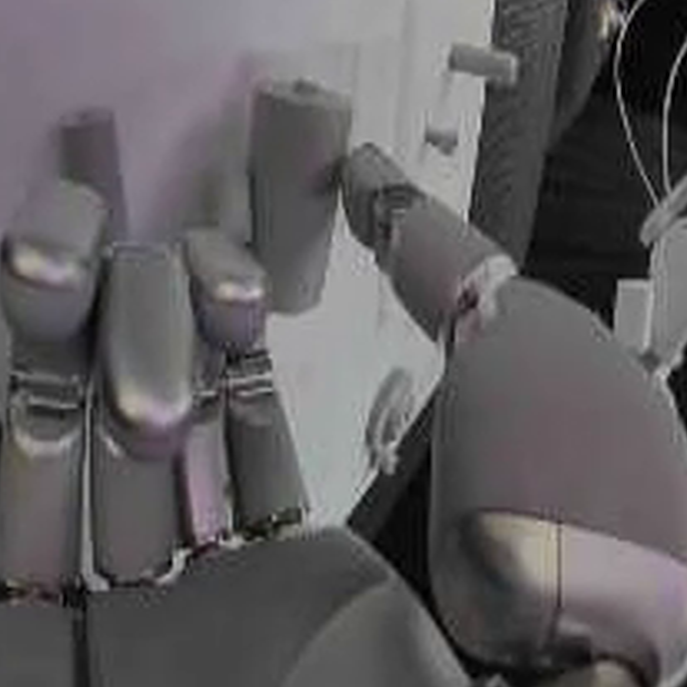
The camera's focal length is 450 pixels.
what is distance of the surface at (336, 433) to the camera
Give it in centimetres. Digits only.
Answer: 30.6
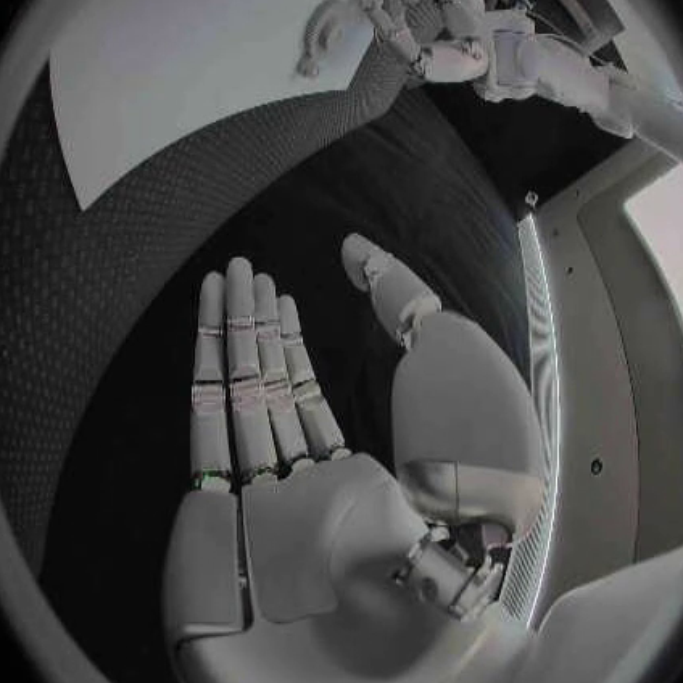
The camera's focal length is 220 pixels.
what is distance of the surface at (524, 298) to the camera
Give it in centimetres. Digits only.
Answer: 177.9
